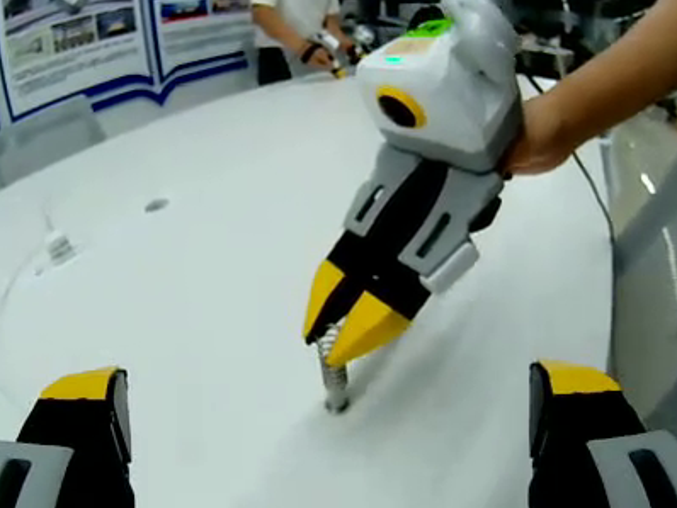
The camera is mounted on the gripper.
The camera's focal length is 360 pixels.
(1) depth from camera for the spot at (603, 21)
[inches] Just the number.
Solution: 122.3
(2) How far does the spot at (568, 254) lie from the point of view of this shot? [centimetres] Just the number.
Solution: 35.7
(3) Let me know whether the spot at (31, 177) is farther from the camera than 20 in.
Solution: Yep
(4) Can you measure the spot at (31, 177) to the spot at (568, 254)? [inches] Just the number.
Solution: 44.7
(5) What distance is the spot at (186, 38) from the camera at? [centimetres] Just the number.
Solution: 191.2
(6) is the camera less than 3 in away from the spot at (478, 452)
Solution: Nope
